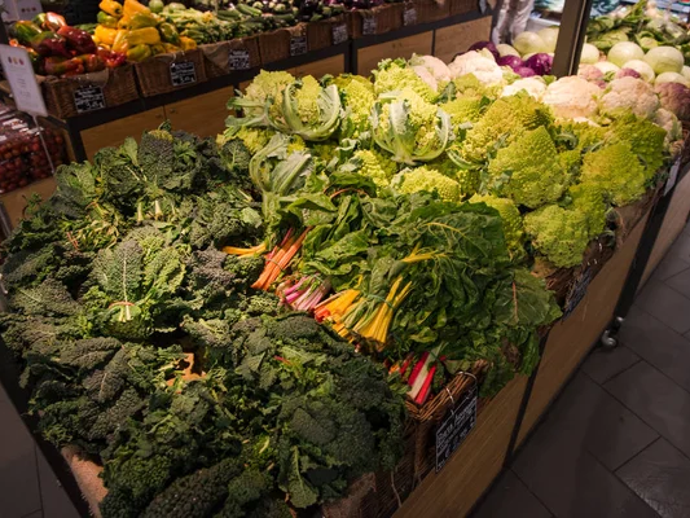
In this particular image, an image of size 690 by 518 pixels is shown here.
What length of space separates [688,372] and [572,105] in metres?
1.97

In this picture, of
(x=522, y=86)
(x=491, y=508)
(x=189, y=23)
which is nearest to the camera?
(x=491, y=508)

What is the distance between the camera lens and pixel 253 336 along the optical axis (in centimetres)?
160

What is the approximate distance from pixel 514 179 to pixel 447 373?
0.97m

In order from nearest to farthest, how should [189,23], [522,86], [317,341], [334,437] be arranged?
[334,437]
[317,341]
[522,86]
[189,23]

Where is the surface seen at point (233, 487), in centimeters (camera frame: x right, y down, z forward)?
(-28, 58, 126)

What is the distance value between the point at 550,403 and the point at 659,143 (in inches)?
63.4

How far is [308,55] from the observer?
15.0 ft

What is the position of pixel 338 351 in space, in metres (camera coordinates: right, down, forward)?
(-0.02, 0.29, 1.56)

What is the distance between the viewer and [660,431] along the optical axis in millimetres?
2973

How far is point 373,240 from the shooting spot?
1.85 meters

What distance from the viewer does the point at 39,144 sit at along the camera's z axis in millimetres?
3507

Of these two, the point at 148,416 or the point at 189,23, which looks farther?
the point at 189,23

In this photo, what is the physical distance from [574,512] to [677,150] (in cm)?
207

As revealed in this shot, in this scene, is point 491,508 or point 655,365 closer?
point 491,508

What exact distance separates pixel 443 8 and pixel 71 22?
3.84 meters

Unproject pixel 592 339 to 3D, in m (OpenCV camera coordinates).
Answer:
(1.66, 0.54, 3.33)

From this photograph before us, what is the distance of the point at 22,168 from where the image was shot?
3.54 metres

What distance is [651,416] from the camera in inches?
120

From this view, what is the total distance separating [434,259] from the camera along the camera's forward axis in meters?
1.61

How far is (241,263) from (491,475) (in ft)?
5.80

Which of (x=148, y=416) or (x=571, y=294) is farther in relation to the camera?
(x=571, y=294)

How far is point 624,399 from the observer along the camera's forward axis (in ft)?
10.4
